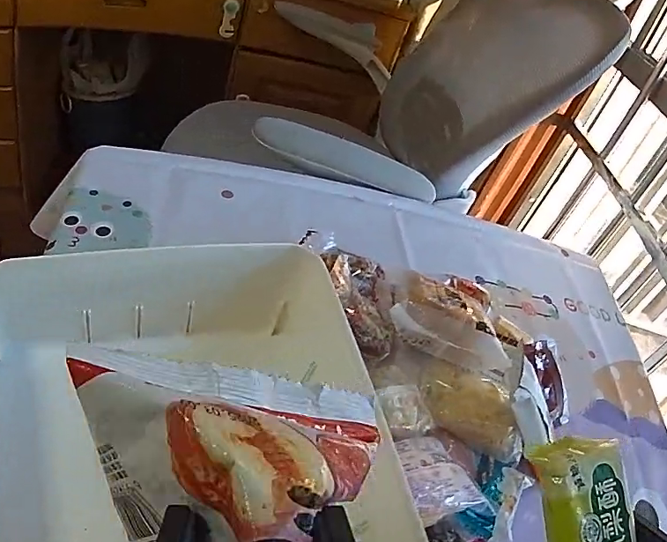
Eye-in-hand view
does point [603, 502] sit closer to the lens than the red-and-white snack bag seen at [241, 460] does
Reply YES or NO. NO
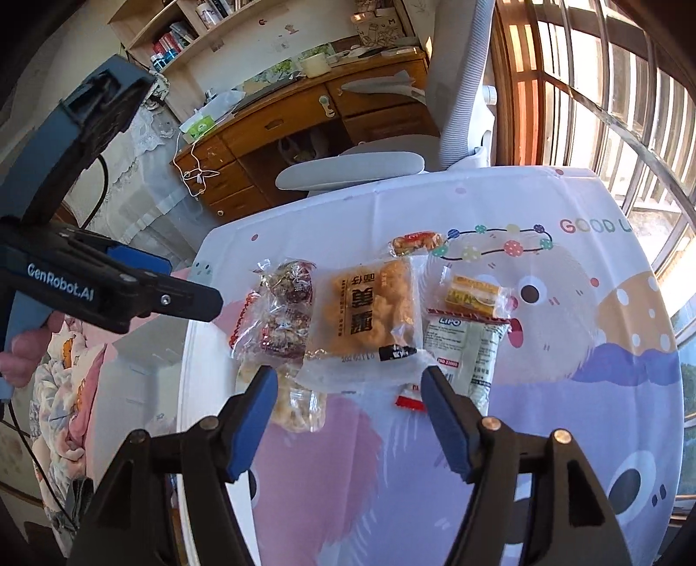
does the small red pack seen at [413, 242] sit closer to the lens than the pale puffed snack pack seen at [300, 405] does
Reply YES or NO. NO
